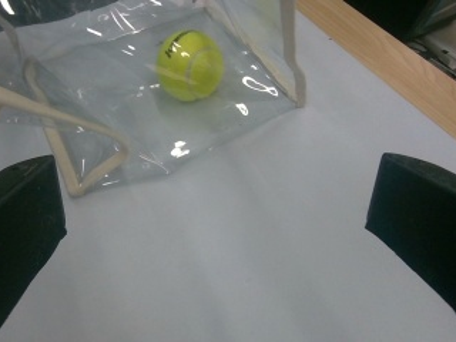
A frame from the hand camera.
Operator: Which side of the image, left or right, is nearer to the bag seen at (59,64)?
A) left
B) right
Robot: A
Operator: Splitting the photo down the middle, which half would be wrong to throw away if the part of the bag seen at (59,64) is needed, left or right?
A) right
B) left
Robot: B
